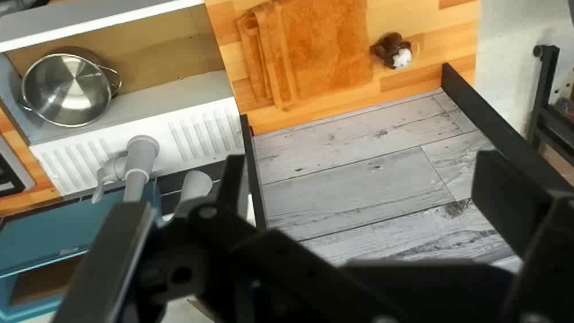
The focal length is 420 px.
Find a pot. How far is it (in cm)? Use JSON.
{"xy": [67, 89], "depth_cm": 65.8}
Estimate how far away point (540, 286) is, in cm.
7.7
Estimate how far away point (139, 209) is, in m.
0.111
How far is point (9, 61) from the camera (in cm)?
63.9
